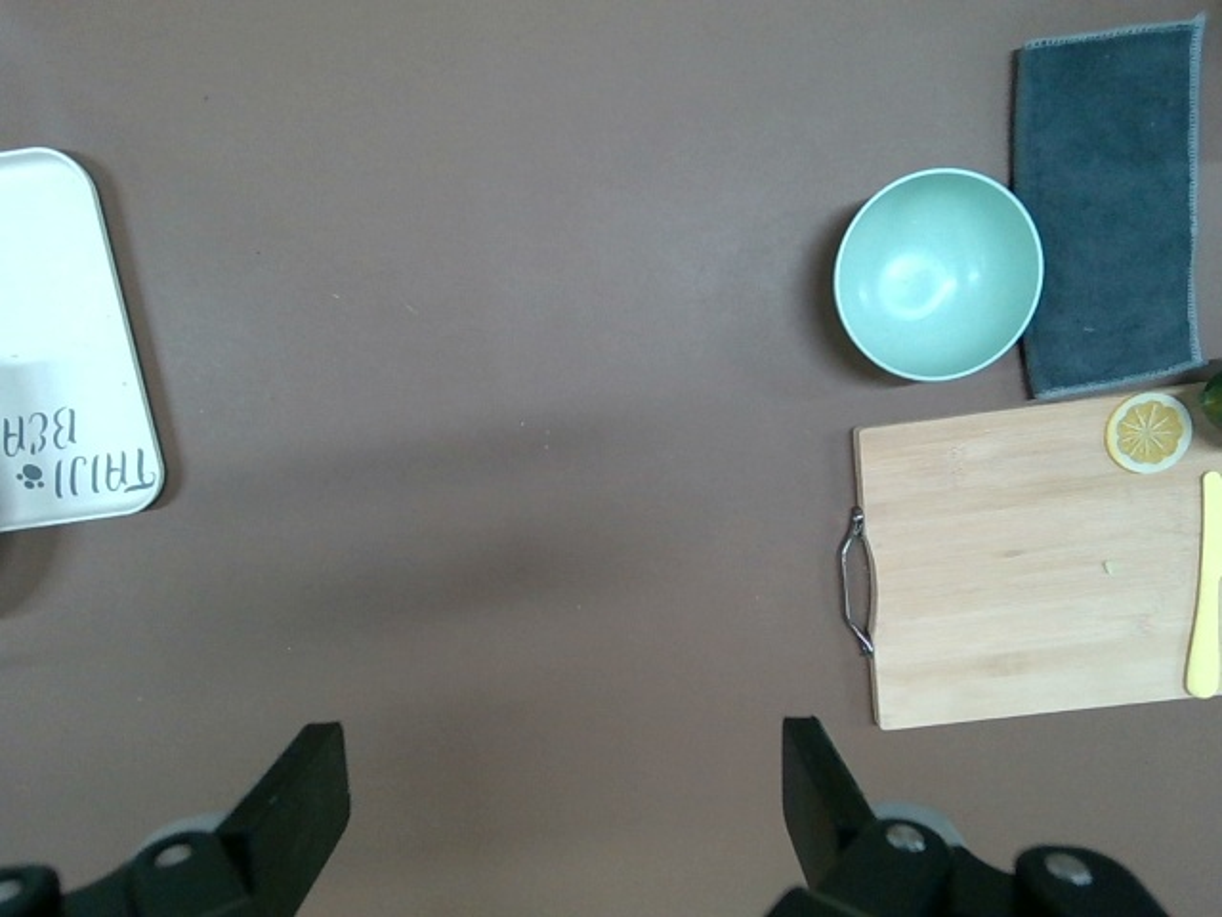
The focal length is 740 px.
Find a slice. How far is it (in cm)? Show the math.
Pixel: (1148, 434)
Opposite edges: (1148, 392), (1148, 472)
Span in the image = 472 - 392 = 80 px
Physical span: about 5.8 cm
Depth = focal length * physical span / span in the image = 740 * 5.8 / 80 = 53.6 cm
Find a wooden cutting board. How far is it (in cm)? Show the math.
Pixel: (1037, 564)
Opposite edges: (1030, 407), (1062, 709)
Span in the image = sqrt((1062 - 1030)^2 + (709 - 407)^2) = 304 px
Physical span: about 23.5 cm
Depth = focal length * physical span / span in the image = 740 * 23.5 / 304 = 57.2 cm
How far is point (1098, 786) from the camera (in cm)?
57.8
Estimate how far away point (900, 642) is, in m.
0.557
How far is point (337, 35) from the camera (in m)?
0.508
